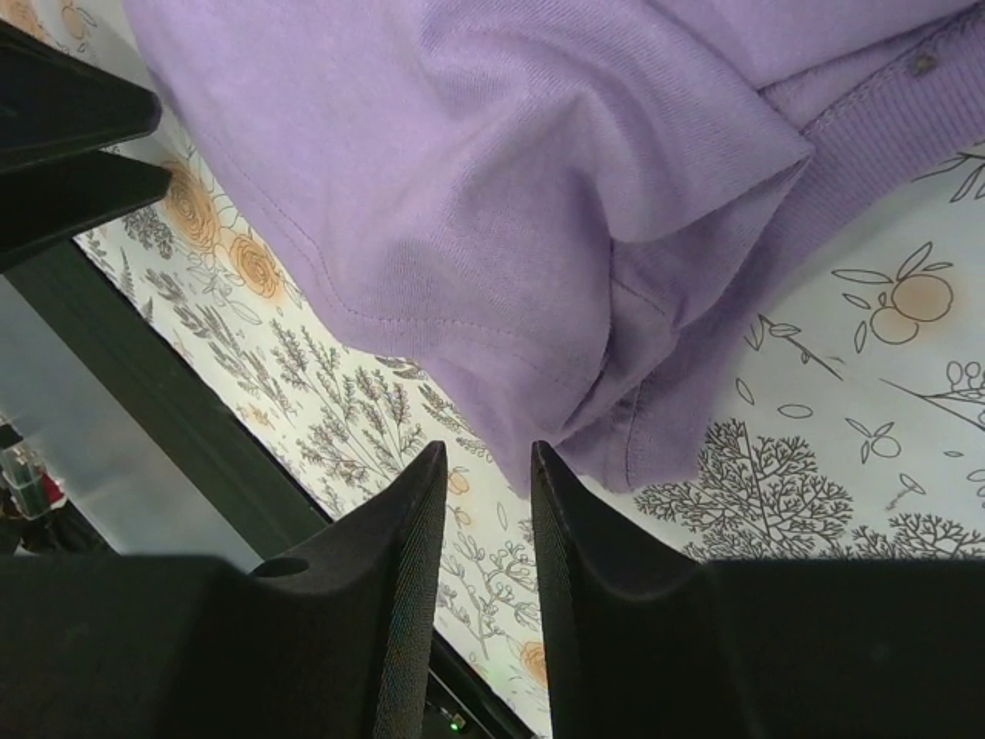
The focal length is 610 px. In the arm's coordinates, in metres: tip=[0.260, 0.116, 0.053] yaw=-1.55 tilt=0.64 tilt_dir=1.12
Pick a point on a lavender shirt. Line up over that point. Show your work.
Lavender shirt: at (548, 200)
Where the gripper would land: (532, 409)
Error right in the picture ≈ 0.007 m
Error up in the picture ≈ 0.061 m
Picture right, in the arm's axes = (cos(yaw), sin(yaw)) = (cos(-1.55), sin(-1.55)) = (0.021, -1.000)
Picture up, in the arm's axes = (-sin(yaw), cos(yaw)) = (1.000, 0.021)
Move = error right × picture right + error up × picture up = 0.007 × (0.021, -1.000) + 0.061 × (1.000, 0.021) = (0.061, -0.006) m
Goal = tip + move = (0.260, 0.116) + (0.061, -0.006) = (0.321, 0.110) m
Length of the move = √(0.061² + (-0.006)²) = 0.061 m
Lined up to begin with (within 0.02 m)? 0.061 ≥ 0.02, so no
